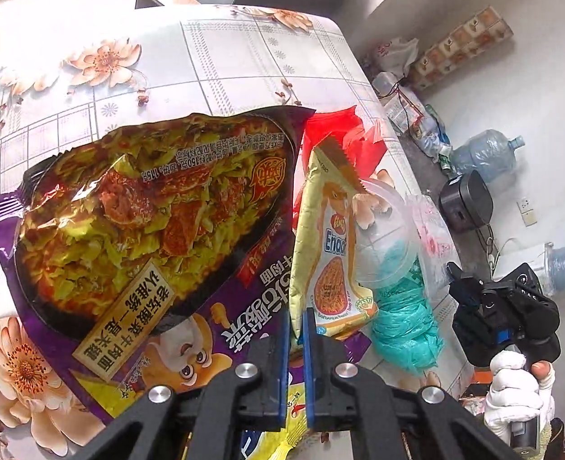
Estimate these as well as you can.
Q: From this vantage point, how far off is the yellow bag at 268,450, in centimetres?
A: Depth: 14.5cm.
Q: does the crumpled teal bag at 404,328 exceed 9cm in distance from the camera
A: Yes.
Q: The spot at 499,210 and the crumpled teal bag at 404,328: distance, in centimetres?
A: I'd say 170.7cm.
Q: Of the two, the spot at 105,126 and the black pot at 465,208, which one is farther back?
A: It's the black pot at 465,208.
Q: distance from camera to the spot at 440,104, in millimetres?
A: Around 1386mm.
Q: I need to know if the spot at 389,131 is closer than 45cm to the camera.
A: Yes.
